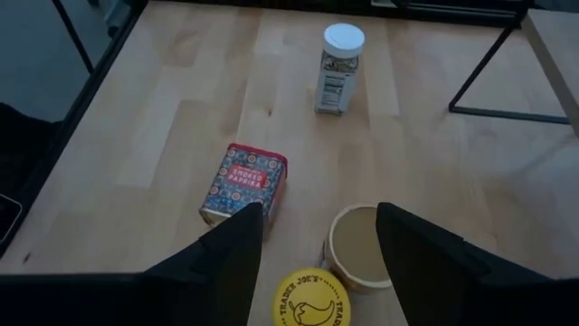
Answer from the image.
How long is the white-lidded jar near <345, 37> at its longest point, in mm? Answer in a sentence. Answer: The physical length of the white-lidded jar near <345, 37> comes to roughly 109 millimeters.
